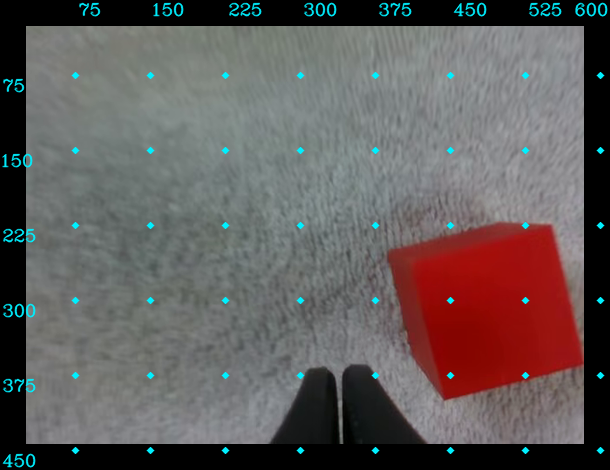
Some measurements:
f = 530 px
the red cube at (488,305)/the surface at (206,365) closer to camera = the red cube at (488,305)
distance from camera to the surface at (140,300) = 17.1 centimetres
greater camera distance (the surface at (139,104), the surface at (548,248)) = the surface at (139,104)
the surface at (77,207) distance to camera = 17.1 centimetres
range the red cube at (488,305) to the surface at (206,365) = 9.0 centimetres
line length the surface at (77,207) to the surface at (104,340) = 4.4 centimetres
